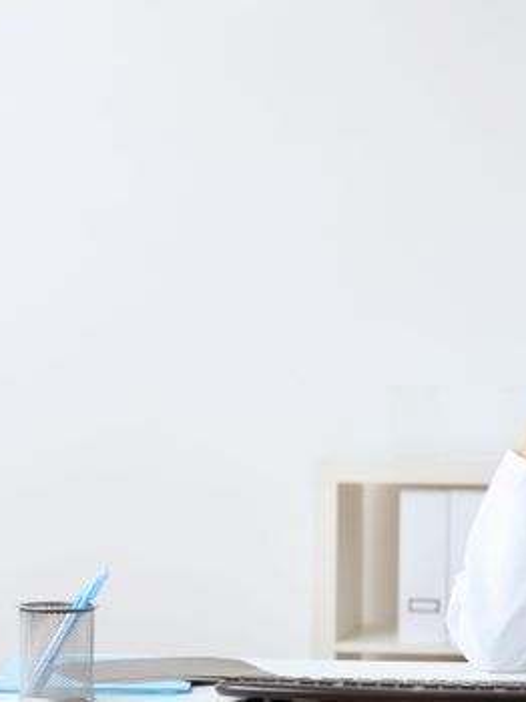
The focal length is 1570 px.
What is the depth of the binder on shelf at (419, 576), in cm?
327.9
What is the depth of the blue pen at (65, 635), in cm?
169.5
